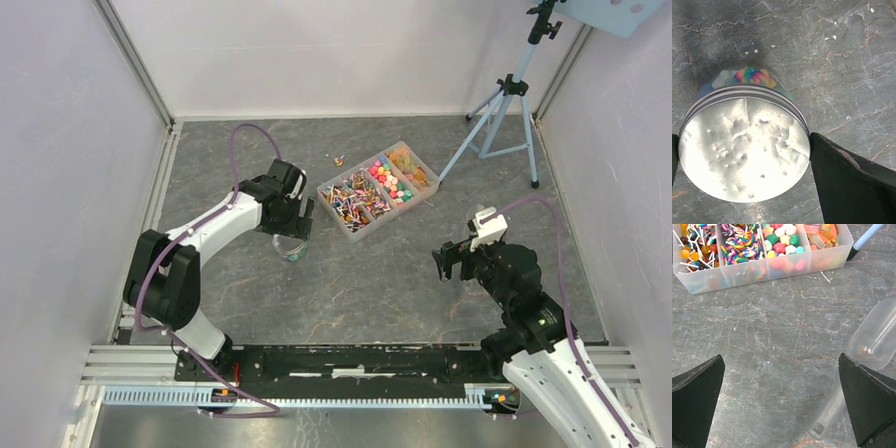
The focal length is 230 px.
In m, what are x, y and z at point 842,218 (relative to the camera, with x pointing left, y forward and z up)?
(-0.024, 0.104, -0.045)

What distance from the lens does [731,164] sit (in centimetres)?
13.5

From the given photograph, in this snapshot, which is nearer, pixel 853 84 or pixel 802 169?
pixel 802 169

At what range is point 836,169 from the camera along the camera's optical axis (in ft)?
0.36

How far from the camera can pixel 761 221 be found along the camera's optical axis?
270 mm

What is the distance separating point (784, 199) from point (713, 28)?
0.19m

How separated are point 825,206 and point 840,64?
116mm

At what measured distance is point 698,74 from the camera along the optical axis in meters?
0.18

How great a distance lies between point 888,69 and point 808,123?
7.9 cm

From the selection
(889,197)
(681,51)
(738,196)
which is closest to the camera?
(889,197)

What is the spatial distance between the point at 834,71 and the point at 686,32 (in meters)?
0.12

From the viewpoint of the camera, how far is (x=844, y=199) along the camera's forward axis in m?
0.10

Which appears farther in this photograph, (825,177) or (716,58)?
(716,58)

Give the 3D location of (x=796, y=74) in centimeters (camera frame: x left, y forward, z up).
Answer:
(-1.0, 19.3, 3.1)

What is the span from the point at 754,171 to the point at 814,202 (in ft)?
0.50

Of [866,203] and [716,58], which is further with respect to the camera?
[716,58]

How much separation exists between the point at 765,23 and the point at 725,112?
0.08 metres

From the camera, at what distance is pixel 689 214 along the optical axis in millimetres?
248

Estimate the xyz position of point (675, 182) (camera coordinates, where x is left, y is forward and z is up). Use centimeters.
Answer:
(11.1, 22.4, -7.3)

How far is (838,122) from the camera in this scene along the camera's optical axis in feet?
0.73

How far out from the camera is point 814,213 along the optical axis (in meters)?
0.28

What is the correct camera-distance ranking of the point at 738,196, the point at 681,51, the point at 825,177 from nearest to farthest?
the point at 825,177, the point at 738,196, the point at 681,51

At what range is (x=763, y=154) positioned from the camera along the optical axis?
0.14 metres
